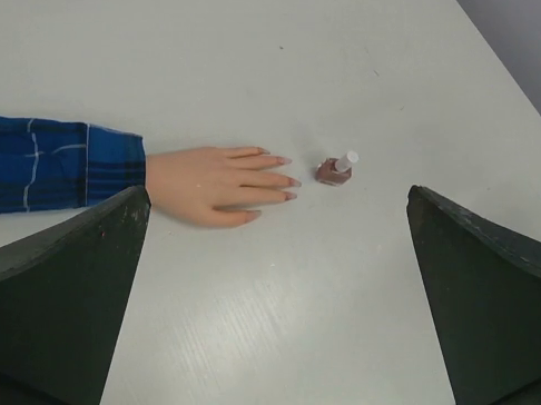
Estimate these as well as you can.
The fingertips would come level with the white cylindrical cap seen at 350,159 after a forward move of 227 millimetres.
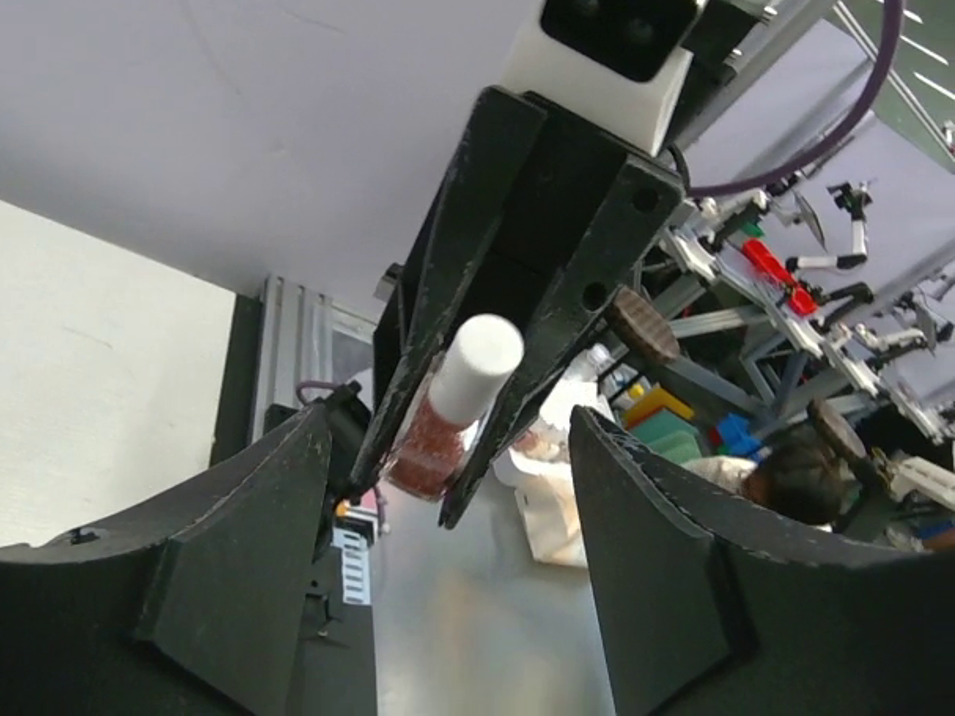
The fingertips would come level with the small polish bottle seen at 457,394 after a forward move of 9 millimetres.
